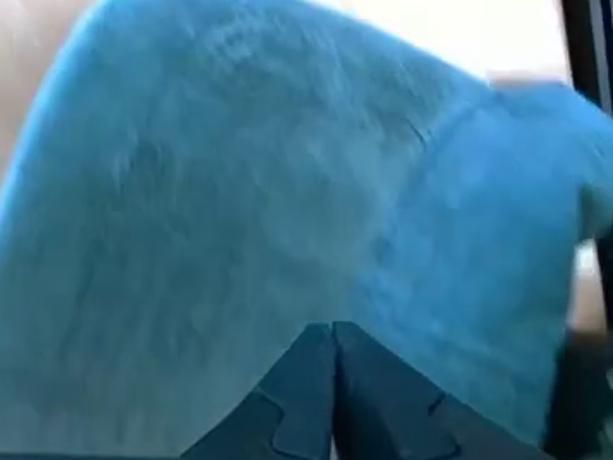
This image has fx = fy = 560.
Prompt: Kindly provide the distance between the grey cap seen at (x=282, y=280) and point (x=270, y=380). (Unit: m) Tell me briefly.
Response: 0.091 metres

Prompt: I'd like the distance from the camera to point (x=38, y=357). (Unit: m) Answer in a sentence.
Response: It's roughly 0.133 metres from the lens.

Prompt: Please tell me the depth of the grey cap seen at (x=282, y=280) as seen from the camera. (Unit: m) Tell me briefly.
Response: Roughly 0.166 metres.

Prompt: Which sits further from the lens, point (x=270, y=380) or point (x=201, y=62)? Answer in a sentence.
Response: My answer is point (x=201, y=62).

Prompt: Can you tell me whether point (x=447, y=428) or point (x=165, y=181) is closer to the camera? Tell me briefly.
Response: Should be point (x=447, y=428).

